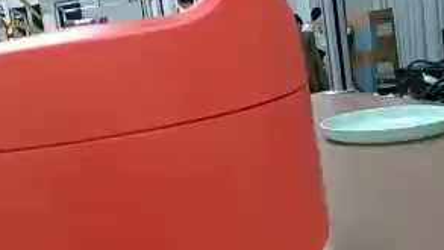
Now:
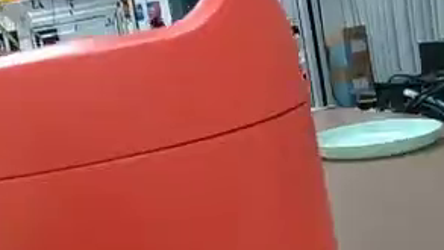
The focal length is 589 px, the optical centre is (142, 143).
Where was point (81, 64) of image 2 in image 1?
[96, 48]
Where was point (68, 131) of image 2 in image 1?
[82, 108]
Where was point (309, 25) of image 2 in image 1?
[332, 7]
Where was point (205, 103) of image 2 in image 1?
[207, 87]
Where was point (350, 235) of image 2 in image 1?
[357, 217]
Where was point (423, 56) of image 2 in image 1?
out of view
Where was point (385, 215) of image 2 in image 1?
[393, 200]
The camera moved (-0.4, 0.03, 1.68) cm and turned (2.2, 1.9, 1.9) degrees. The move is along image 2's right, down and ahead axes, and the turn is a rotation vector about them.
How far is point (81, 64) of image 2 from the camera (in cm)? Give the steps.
Match in image 1: (96, 48)
Lens distortion: small
Without the rotation = (96, 48) rotated by (-2.2, -1.9, -1.9) degrees = (74, 73)
Shift in y = 73 − 64 = 9 px, too small to triangulate
Depth ≈ 15.9 cm
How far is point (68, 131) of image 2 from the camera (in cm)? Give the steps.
Match in image 1: (82, 108)
Lens distortion: small
Without the rotation = (82, 108) rotated by (-2.2, -1.9, -1.9) degrees = (62, 133)
Shift in x = 62 − 68 = -6 px, too small to triangulate
Depth ≈ 16.0 cm
